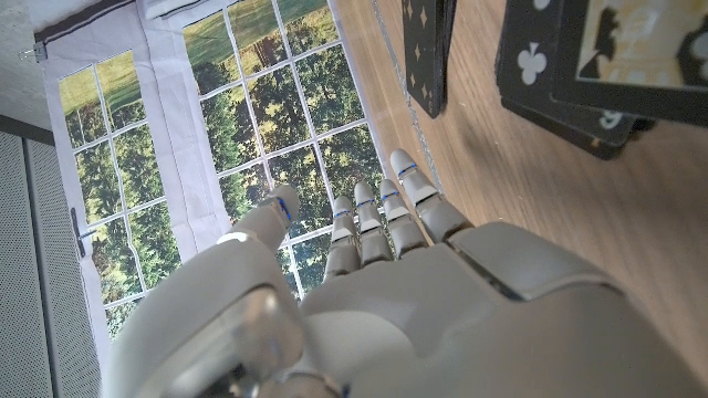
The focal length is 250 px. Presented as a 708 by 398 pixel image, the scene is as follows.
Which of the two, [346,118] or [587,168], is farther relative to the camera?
[346,118]

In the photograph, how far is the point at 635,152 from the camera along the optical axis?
0.086m

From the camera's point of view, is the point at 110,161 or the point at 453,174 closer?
the point at 453,174

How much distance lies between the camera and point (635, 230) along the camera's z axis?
9.5 centimetres

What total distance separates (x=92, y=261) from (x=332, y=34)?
83.5 centimetres

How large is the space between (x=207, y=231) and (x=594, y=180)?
697 millimetres

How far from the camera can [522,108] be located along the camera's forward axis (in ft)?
0.413

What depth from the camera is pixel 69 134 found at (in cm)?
69.3

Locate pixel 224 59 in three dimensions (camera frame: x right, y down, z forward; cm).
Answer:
(-33.1, -35.8, 65.3)

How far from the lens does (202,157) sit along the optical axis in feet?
2.093

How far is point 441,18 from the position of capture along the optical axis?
0.562 feet

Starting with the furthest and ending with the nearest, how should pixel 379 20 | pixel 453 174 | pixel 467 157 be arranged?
pixel 379 20 → pixel 453 174 → pixel 467 157

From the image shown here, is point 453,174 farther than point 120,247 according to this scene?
No

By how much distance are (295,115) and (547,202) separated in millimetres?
576

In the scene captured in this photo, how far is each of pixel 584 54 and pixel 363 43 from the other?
0.419 metres

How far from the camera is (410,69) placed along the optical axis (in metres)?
0.237

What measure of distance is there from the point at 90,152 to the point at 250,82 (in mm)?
488

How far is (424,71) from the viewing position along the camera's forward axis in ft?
0.689

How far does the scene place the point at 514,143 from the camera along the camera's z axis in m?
0.145

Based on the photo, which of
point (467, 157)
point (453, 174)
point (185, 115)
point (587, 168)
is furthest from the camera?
point (185, 115)

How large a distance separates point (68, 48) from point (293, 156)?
2.487 feet

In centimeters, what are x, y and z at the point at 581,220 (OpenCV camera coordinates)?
(11.0, 0.7, 11.7)

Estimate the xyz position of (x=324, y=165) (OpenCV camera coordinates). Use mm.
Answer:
(-58, -90, 596)
